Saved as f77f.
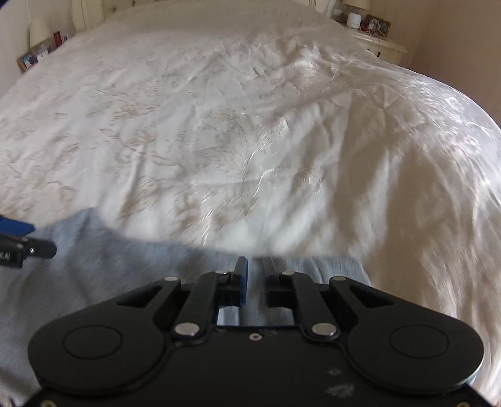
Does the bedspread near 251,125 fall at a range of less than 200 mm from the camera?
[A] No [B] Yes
[A] No
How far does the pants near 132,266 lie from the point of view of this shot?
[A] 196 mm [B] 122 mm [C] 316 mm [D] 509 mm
[A] 196 mm
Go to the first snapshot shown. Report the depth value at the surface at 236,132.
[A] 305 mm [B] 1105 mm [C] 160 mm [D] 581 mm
[A] 305 mm
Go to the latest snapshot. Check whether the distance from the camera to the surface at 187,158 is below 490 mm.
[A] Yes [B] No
[A] Yes
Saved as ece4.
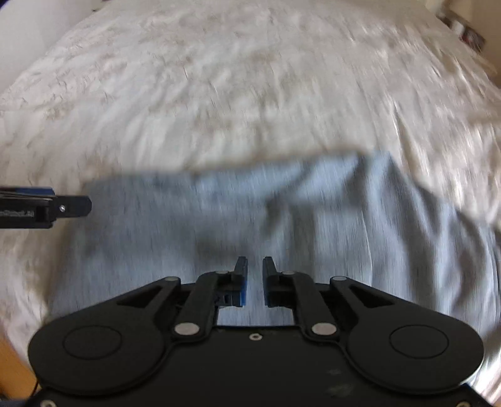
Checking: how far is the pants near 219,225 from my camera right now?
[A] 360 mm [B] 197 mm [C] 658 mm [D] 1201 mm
[B] 197 mm
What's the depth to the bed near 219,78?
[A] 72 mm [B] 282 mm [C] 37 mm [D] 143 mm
[B] 282 mm
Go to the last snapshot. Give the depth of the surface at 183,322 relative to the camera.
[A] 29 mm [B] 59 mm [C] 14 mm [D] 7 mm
[B] 59 mm
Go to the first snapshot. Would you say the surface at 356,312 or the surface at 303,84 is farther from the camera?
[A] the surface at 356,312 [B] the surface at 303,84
[B] the surface at 303,84
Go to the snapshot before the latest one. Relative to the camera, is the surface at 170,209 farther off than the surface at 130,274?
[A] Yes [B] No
[A] Yes
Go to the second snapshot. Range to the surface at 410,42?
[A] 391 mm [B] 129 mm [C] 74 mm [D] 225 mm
[A] 391 mm
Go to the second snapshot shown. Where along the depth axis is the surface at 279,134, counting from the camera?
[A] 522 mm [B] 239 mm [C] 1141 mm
[B] 239 mm
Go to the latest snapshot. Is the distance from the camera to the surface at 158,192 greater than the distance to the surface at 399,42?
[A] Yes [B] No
[B] No
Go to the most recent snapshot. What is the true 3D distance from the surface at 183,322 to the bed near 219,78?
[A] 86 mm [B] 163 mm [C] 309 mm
[C] 309 mm
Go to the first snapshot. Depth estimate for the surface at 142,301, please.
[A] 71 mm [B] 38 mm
[A] 71 mm
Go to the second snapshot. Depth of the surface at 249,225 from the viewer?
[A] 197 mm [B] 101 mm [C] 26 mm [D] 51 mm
[A] 197 mm
